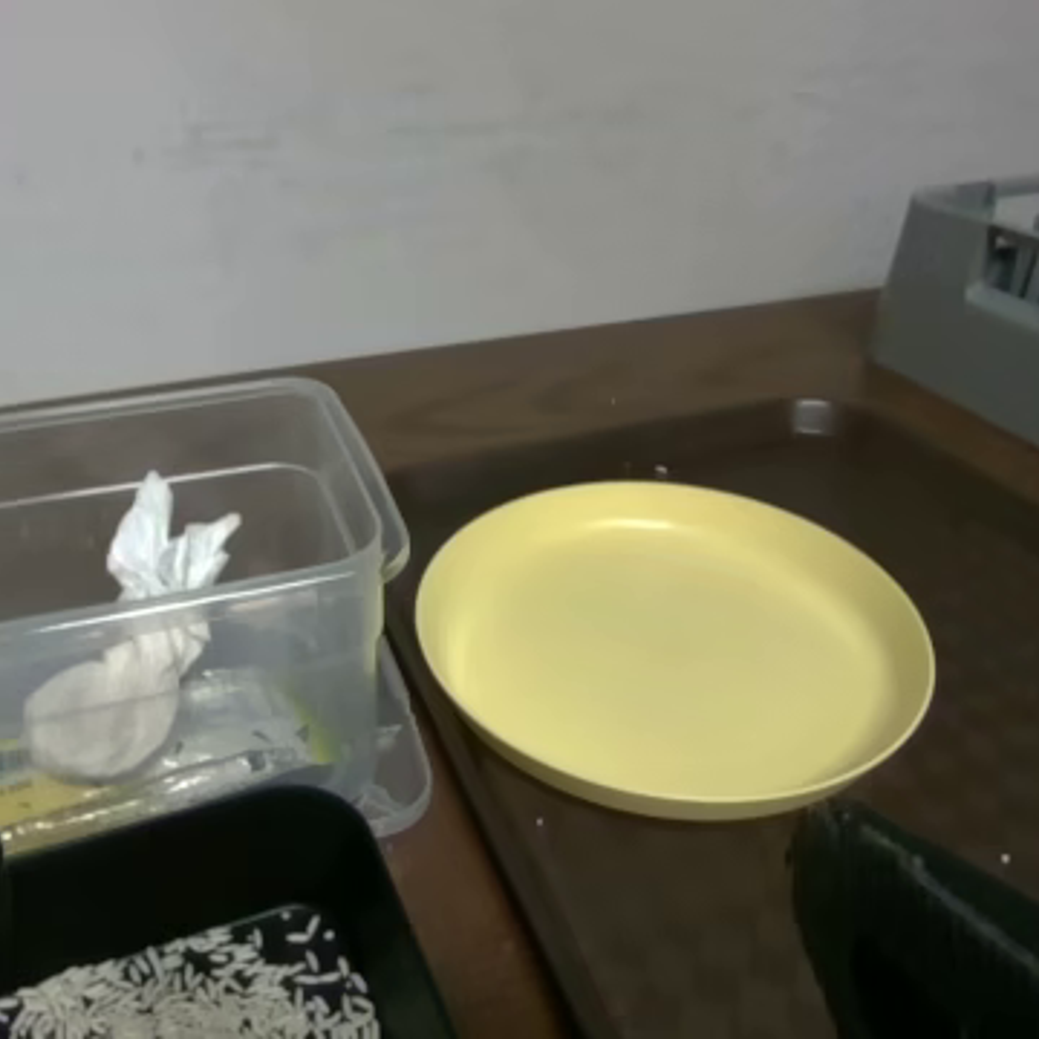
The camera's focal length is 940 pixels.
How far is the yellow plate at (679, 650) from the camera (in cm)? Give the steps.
Actual span ≈ 17.9 cm
Edges: (420, 600), (927, 702)
Apparent span = √((927 − 420)² + (702 − 600)²) = 517 px
Depth = focal length × actual span ÷ apparent span = 940 × 17.9 ÷ 517 = 32.5 cm
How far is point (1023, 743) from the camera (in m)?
0.315
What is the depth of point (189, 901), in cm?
26.0
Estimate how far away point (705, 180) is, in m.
0.619
